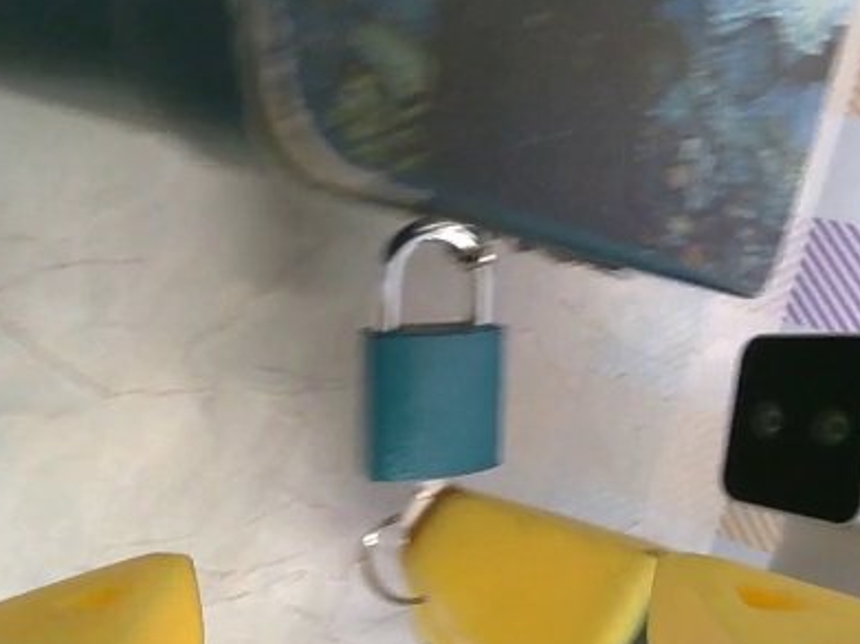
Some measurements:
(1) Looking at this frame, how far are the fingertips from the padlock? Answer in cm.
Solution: Approximately 4.8 centimetres.
